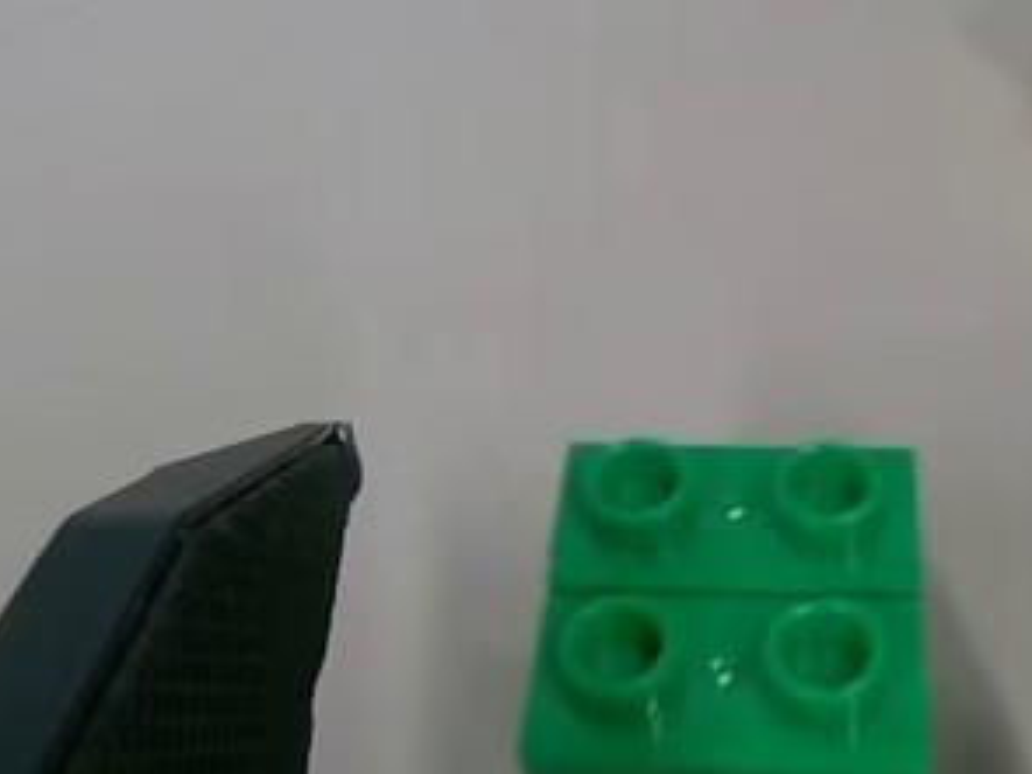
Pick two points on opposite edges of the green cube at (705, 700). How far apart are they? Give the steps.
True size ≈ 3.2 cm
Endpoints: (530, 697), (929, 705)
Size in the image = √((929 − 530)² + (705 − 697)²) = 399 px
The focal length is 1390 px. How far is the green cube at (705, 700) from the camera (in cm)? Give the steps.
Depth = focal length × true size / size in the image = 1390 × 3.2 / 399 = 11.1 cm
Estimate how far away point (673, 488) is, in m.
0.122
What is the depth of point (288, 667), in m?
0.087
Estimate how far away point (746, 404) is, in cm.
17.0
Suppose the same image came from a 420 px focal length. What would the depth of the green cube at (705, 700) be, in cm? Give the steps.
Depth = focal length × true size / size in the image = 420 × 3.2 / 399 = 3.4 cm
